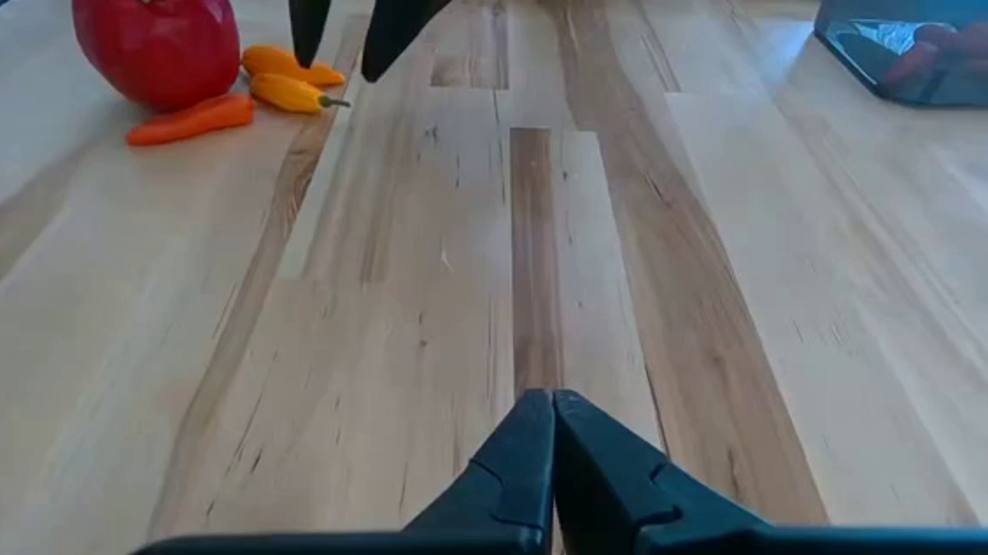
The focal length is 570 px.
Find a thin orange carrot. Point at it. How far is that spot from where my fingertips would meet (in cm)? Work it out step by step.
Where the fingertips would meet: at (561, 415), depth: about 10.9 cm
Thin orange carrot: at (221, 112), depth: about 26.4 cm
Forward = object depth - fingertip depth = 26.4 - 10.9 = 15.5 cm
Right of the fingertips: about -14.4 cm
Down from the fingertips: about -11.5 cm
Distance = sqrt(forward^2 + right^2 + down^2) = sqrt(15.5^2 + (-14.4)^2 + (-11.5)^2) = 24.1 cm
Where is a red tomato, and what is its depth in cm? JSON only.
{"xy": [158, 44], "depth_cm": 24.0}
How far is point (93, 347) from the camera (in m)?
0.18
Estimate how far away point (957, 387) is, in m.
0.19
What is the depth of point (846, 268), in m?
0.23
